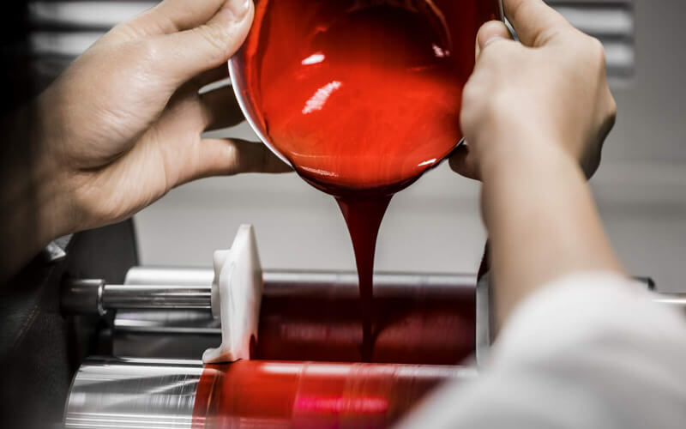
Q1. What does the white plastic scraper measure across?
Options: 87 millimetres | 45 millimetres | 168 millimetres | 23 millimetres
A1. 23 millimetres

Q2. Roughly how long would you say the white plastic scraper is?
Options: 65 millimetres | 100 millimetres
A2. 65 millimetres

Q3. i need the depth for the white plastic scraper
Options: 524 millimetres | 903 millimetres
A3. 524 millimetres

